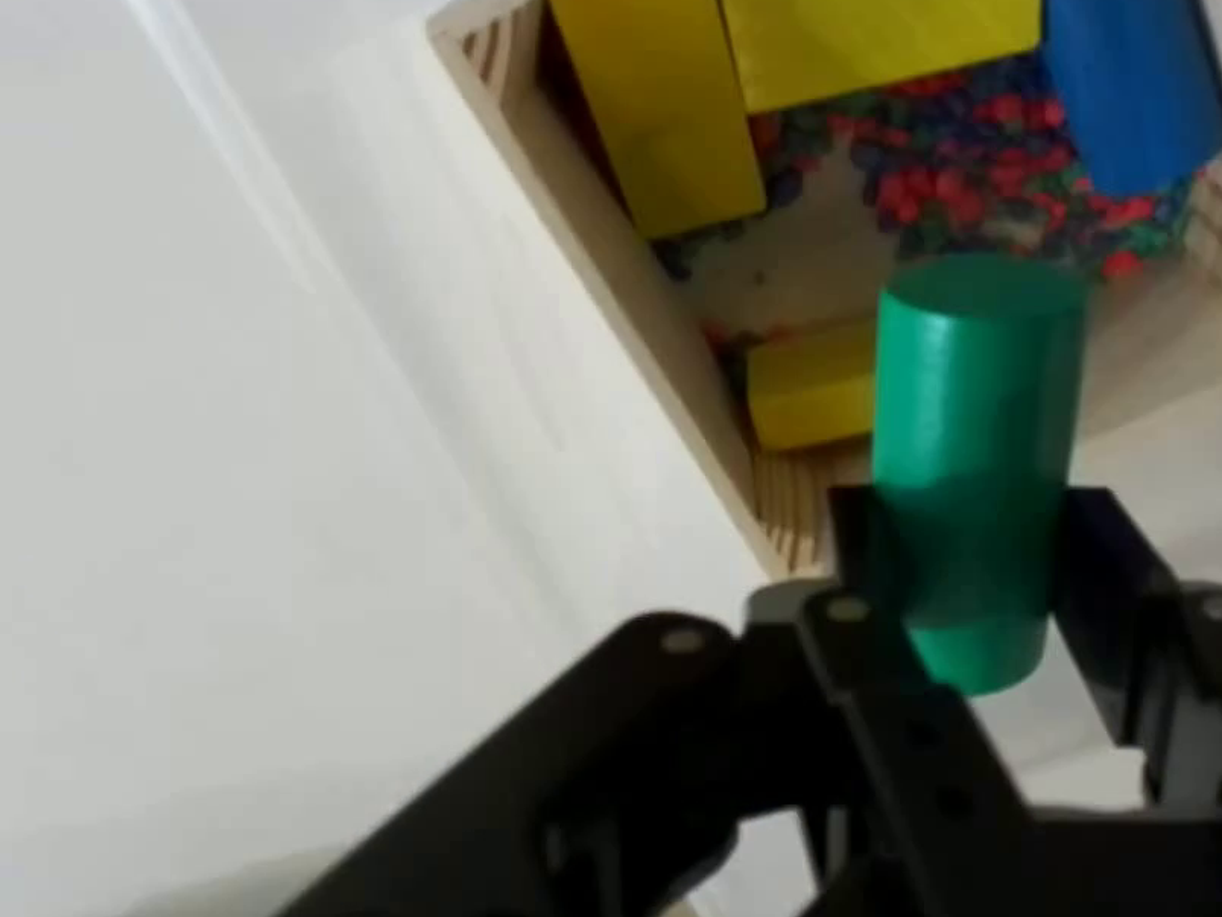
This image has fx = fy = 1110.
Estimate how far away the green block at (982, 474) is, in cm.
15.3
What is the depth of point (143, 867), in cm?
35.5
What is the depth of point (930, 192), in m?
0.257
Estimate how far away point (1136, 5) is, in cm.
21.3
